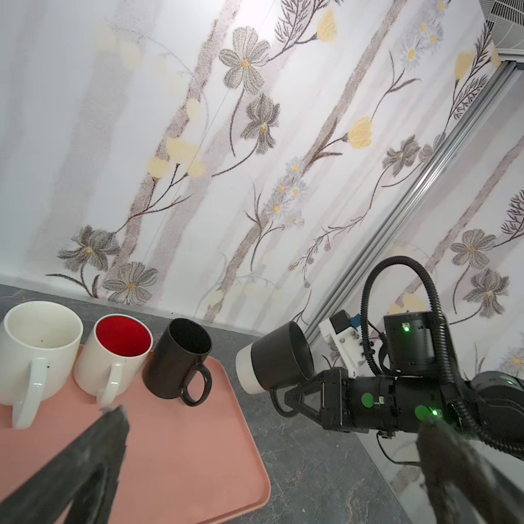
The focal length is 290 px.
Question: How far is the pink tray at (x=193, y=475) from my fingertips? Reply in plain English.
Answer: Distance from the claw tips to the pink tray at (x=193, y=475) is estimated at 40.4 centimetres.

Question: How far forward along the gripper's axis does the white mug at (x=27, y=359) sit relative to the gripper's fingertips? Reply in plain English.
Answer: Moving straight along its axis, the tool tip reaches the level of the white mug at (x=27, y=359) after 18.4 centimetres.

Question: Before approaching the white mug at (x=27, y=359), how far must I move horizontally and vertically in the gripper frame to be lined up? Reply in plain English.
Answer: To line the gripper up with the white mug at (x=27, y=359) in its own frame, it should move 26.7 centimetres left and 14.9 centimetres down.

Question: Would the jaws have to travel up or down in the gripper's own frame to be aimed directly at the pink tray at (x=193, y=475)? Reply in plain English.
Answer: For pointing at the pink tray at (x=193, y=475), the required vertical shift in gripper coordinates is down.

